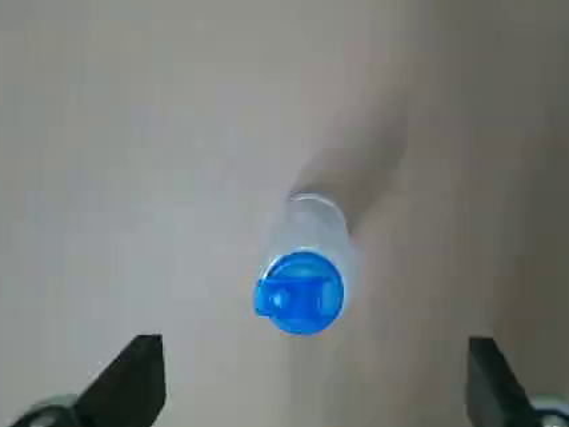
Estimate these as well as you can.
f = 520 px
Query: In a straight line, is the blue-capped bottle more than 0.5 m from where the gripper's fingertips are? Yes or no?
Result: no
Query: Horizontally, is the gripper to the left or right of the blue cap at pixel <300, 290> in the frame?
Result: right
